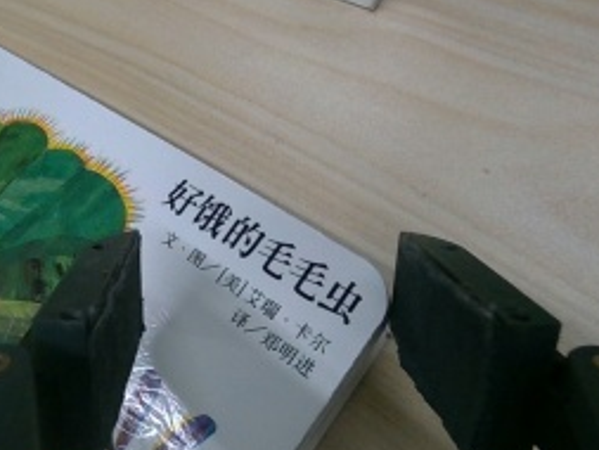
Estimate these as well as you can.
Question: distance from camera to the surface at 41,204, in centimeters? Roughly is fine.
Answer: ~13 cm

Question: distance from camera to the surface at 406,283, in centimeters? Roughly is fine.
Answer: ~9 cm

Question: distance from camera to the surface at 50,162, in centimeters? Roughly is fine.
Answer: ~14 cm

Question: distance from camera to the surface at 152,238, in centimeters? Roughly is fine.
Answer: ~13 cm

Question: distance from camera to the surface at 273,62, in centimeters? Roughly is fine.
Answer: ~16 cm

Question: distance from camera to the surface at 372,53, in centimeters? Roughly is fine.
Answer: ~15 cm

